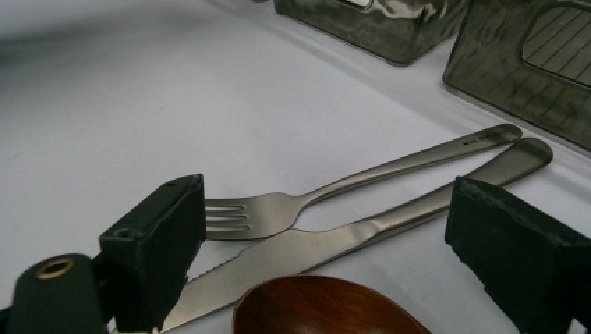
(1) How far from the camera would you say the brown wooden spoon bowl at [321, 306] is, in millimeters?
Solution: Around 110 mm.
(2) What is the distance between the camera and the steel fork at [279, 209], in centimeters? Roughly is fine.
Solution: Around 15 cm.
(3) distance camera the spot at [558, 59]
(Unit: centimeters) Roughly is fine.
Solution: Around 14 cm.
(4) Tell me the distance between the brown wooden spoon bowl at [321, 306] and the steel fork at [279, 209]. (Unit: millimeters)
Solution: Around 50 mm.
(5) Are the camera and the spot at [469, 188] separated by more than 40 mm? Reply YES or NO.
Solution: YES.
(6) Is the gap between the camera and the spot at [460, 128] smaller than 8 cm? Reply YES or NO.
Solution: NO.
